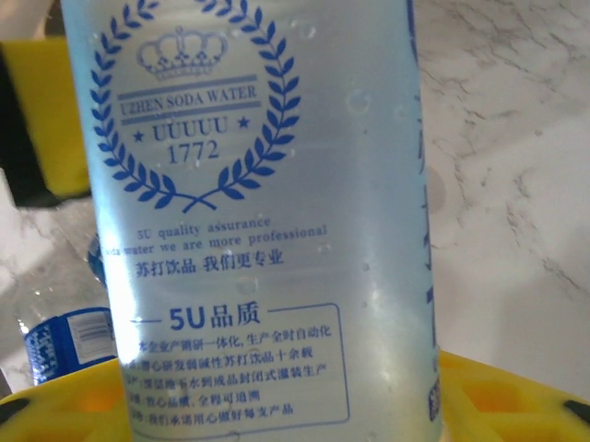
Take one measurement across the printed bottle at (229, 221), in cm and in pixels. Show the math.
Actual size ≈ 5.2 cm
Edge pixels: (98, 230), (428, 209)
Size in the image = √((428 − 98)² + (230 − 209)²) = 331 px
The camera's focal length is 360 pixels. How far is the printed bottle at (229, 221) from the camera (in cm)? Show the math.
Depth = focal length × actual size ÷ size in the image = 360 × 5.2 ÷ 331 = 5.7 cm
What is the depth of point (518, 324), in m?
0.191
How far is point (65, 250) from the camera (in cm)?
34.5
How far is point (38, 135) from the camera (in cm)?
12.7
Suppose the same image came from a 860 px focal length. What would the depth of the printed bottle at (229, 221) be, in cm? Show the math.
Depth = focal length × actual size ÷ size in the image = 860 × 5.2 ÷ 331 = 13.5 cm
